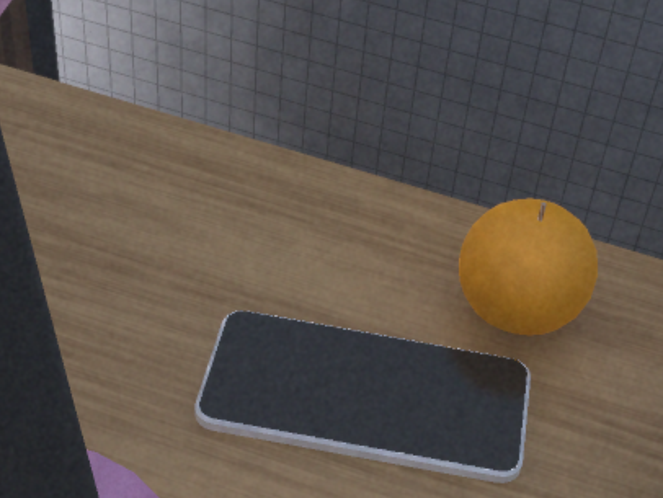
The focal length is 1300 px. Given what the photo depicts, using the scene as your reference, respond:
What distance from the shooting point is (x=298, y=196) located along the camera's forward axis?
0.74m

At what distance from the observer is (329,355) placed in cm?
64.2

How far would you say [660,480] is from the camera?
60.9 centimetres

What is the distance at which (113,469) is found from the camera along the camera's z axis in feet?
1.39

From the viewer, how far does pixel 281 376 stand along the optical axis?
62.9cm

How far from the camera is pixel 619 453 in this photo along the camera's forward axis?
24.41 inches
